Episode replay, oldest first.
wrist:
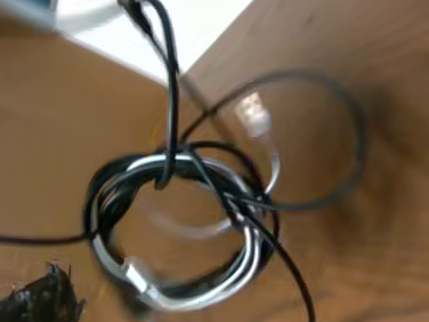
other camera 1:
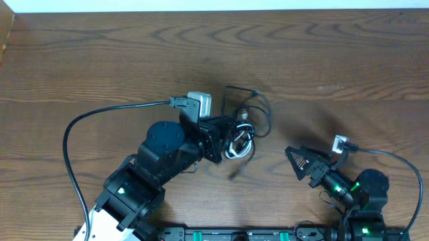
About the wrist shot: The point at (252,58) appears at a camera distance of 57.5 cm.
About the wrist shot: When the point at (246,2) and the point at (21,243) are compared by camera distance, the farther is the point at (21,243).
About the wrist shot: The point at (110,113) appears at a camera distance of 104.3 cm.
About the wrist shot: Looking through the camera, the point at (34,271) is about 89.9 cm away.
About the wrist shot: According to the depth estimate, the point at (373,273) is 24.1 cm from the camera.
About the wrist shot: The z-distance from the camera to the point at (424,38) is 26.7 cm.
